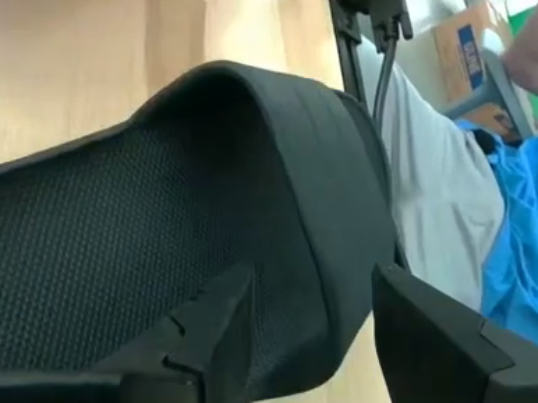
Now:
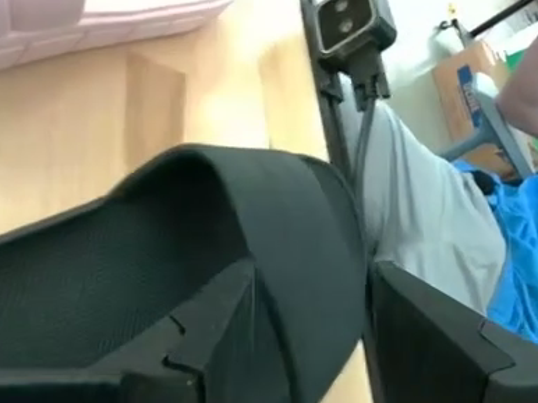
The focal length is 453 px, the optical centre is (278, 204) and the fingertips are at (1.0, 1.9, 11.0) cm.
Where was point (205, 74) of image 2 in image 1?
[225, 3]
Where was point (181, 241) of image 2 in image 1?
[210, 170]
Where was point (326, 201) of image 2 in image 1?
[359, 137]
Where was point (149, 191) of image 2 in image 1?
[177, 114]
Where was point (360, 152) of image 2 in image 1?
[379, 95]
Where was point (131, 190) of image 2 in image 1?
[158, 111]
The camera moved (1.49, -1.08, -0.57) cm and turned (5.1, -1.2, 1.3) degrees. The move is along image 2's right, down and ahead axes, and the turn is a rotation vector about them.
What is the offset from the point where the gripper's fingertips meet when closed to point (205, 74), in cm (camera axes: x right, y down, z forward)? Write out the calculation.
In image 1: (225, 3)
Lens distortion: small
With the camera's turn undone = (225, 3) rotated by (-5.1, 1.2, -1.3) degrees = (232, 51)
Shift in x = 232 - 205 = 27 px
Pixels from centre = 232 - 278 = -46 px
Depth = (focal length · move right - pixels from centre · move ahead) / shift = (453 · 1.49 - (-46) · (-0.57)) / 27 = (674.97 - 26.22) / 27 = 648.75 / 27 = 24.0 cm
Right of the camera = (x - centre x) · depth / focal length = (205 - 278) · 24.0 / 453 = -3.9 cm
Down from the camera = (y - centre y) · depth / focal length = (74 - 204) · 24.0 / 453 = -6.9 cm
Offset = (right, down, depth) - fingertips = (-3.9, -6.9, 24.0) - (1.0, 1.9, 11.0) = (-4.9, -8.8, 13.0) cm
If I closed now, would that point be between the fingertips? no
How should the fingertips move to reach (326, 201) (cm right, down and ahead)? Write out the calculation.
In image 1: (359, 137)
Lens distortion: small
With the camera's turn undone = (359, 137) rotated by (-5.1, 1.2, -1.3) degrees = (367, 176)
Shift in x = 367 - 326 = 41 px
Pixels from centre = 367 - 278 = 89 px
Depth = (focal length · move right - pixels from centre · move ahead) / shift = (453 · 1.49 - 89 · (-0.57)) / 41 = (674.97 - (-50.73)) / 41 = 725.7 / 41 = 17.7 cm
Right of the camera = (x - centre x) · depth / focal length = (326 - 278) · 17.7 / 453 = 1.9 cm
Down from the camera = (y - centre y) · depth / focal length = (201 - 204) · 17.7 / 453 = -0.1 cm
Offset = (right, down, depth) - fingertips = (1.9, -0.1, 17.7) - (1.0, 1.9, 11.0) = (0.9, -2.0, 6.7) cm
If I closed now, would that point be between the fingertips? no
